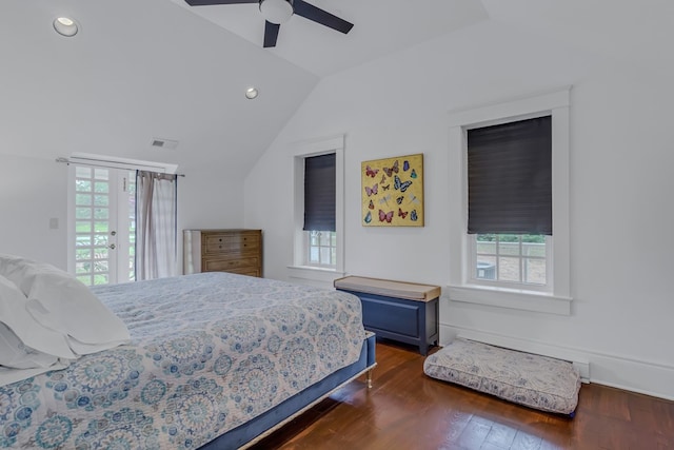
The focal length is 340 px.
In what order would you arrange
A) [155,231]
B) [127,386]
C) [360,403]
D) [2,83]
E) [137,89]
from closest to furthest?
[127,386], [360,403], [2,83], [137,89], [155,231]

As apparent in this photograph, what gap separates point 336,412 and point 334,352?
398mm

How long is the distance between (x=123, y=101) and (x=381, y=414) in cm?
349

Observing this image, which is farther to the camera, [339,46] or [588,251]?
[339,46]

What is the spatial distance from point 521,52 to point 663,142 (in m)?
1.20

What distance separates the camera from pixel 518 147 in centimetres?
289

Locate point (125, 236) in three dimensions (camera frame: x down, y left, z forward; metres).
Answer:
(0.14, 2.60, 4.23)

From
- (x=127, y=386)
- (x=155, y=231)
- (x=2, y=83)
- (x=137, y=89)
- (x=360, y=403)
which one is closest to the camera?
(x=127, y=386)

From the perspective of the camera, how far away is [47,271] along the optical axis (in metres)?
1.45

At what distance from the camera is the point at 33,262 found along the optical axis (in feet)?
5.35

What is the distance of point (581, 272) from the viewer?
2.59 m

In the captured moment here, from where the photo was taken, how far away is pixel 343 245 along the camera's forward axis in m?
4.00

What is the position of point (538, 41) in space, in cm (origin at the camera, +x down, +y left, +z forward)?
(-144, -159, 271)

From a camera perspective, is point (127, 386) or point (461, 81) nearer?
point (127, 386)

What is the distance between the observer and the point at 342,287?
3.56 meters

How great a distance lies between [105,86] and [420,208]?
121 inches

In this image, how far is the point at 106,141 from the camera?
11.9 ft

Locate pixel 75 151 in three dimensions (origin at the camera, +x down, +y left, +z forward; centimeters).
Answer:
(-77, 273, 358)

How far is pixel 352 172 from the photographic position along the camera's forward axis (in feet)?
12.8

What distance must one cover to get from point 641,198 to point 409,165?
1.78 metres

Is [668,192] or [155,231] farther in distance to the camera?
[155,231]

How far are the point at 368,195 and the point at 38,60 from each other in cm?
300

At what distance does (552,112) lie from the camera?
2670 mm
